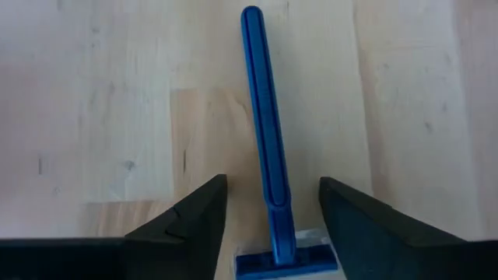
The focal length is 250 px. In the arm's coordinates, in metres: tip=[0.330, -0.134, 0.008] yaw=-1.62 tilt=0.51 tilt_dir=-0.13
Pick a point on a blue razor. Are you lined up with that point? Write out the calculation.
Blue razor: pixel (264, 117)
Going straight down, the gripper lands at: (274, 186)
Offset right in the image ≈ -0.004 m
Offset up in the image ≈ 0.028 m
Image right, in the arm's axes = (cos(yaw), sin(yaw)) = (cos(-1.62), sin(-1.62)) = (-0.049, -0.999)
Image up, in the arm's axes = (-sin(yaw), cos(yaw)) = (0.999, -0.049)
Move = offset right · image right + offset up · image up = -0.004 · (-0.049, -0.999) + 0.028 · (0.999, -0.049) = (0.028, 0.003) m
Target = tip + move = (0.330, -0.134) + (0.028, 0.003) = (0.358, -0.131) m
Distance to move = √(0.028² + 0.003²) = 0.028 m
Lined up (within 0.02 m)? 0.028 ≥ 0.02, so no
